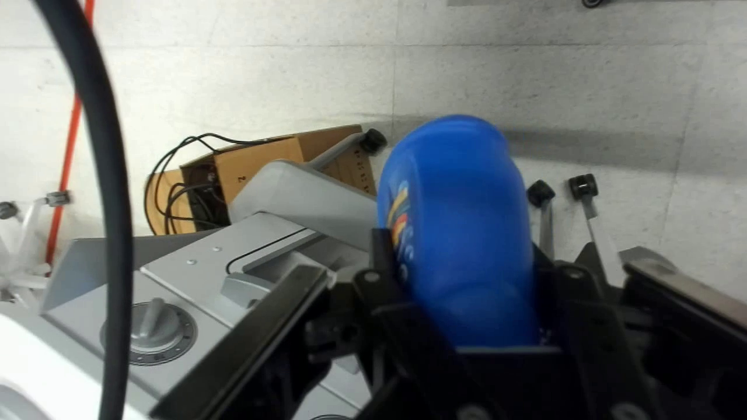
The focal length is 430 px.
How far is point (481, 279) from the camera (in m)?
0.13
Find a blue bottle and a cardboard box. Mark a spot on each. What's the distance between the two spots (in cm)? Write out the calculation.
Blue bottle: pixel (452, 196), depth ≈ 14.3 cm
Cardboard box: pixel (237, 162), depth ≈ 80.5 cm
Gap in the image plane ≈ 29.4 cm
Depth gap = 80.5 − 14.3 = 66.2 cm
Total distance = √(gap in the image plane² + depth gap²) = √(29.4² + 66.2²) = 72.4 cm
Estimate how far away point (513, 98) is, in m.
0.96
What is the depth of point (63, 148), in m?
1.58
